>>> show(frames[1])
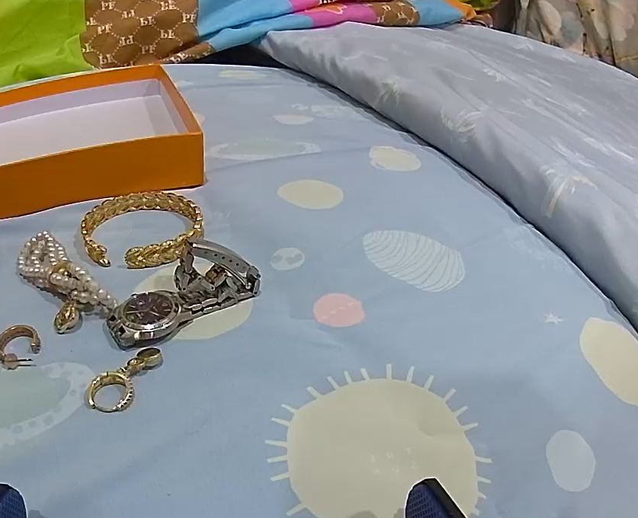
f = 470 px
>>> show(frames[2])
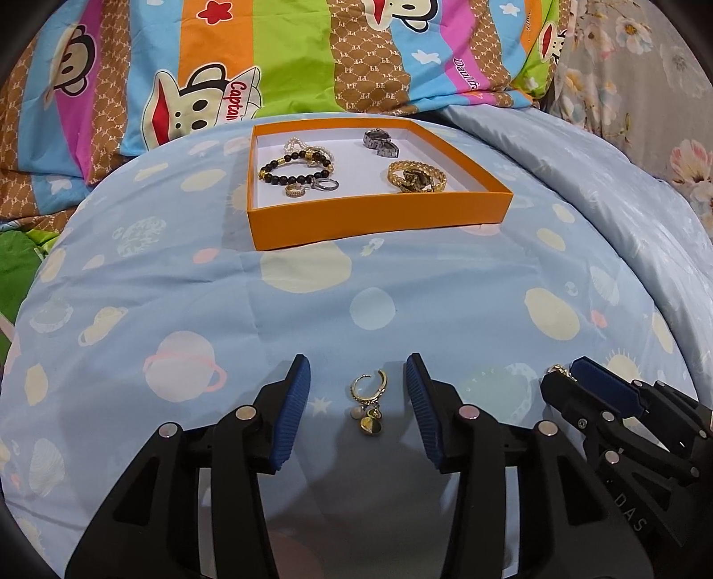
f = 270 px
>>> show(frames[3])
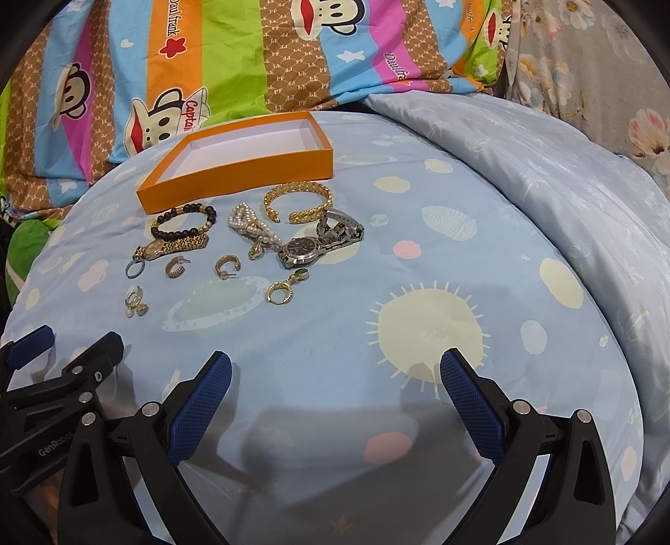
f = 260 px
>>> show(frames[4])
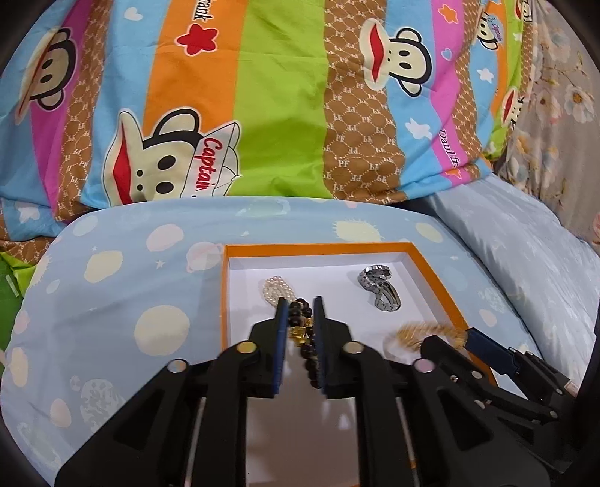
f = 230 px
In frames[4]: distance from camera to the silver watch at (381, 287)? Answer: 21.4 centimetres
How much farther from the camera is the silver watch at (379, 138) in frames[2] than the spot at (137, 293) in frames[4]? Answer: 12.4 centimetres
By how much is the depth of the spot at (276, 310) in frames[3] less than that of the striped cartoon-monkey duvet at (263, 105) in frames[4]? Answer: 14.6 centimetres
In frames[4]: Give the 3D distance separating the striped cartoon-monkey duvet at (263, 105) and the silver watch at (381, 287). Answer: 28.8 centimetres
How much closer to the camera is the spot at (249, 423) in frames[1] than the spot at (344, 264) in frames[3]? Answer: 3.0 centimetres
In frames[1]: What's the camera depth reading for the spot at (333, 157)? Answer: 30.5 centimetres
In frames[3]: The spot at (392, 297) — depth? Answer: 14.9 centimetres
